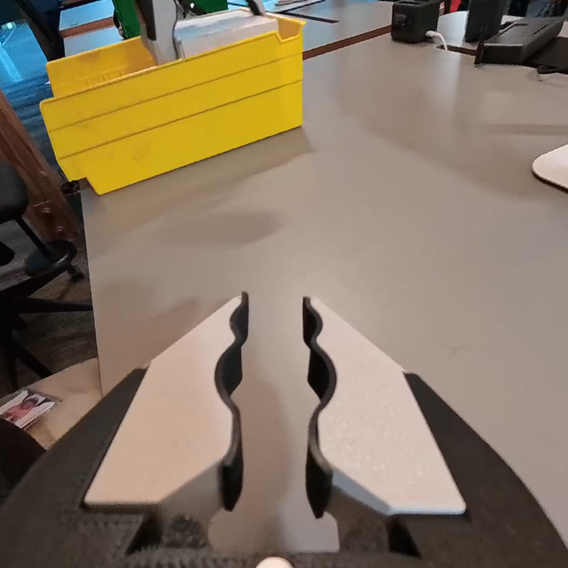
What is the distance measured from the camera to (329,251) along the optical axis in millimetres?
295

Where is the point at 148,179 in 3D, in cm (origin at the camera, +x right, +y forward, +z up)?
(-16.1, 44.9, 11.9)

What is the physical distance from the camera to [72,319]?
1400mm

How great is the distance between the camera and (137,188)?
1.430ft

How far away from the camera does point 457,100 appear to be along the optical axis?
0.475 meters

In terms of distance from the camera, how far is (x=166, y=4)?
1.296ft

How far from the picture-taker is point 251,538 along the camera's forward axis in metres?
0.149

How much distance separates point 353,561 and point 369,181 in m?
0.352

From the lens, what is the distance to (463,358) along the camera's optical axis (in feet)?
0.668

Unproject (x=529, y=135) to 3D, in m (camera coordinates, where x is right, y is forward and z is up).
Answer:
(0.239, 0.382, 0.140)

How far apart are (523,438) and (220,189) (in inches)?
13.59

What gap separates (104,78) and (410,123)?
416 millimetres

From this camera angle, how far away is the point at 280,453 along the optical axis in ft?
0.581

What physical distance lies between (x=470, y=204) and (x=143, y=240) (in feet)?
0.950

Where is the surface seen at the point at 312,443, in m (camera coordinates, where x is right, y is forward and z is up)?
(0.006, 0.072, -0.033)

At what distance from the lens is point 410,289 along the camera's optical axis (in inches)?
9.88
